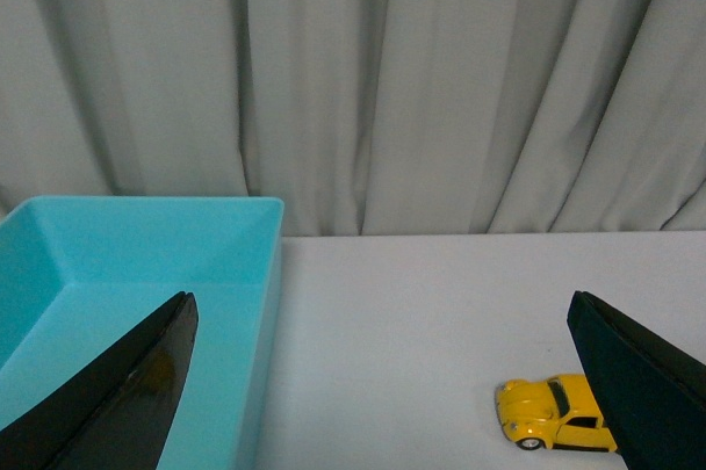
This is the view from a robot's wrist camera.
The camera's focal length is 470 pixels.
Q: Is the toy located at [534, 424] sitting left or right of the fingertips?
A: Right, no doubt.
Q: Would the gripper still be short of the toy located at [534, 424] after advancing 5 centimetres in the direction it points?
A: yes
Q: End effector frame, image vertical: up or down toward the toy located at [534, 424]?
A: It's down.
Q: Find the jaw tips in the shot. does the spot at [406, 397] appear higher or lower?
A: In the shot, the spot at [406, 397] appears lower than the jaw tips.
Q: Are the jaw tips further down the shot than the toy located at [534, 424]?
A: No.
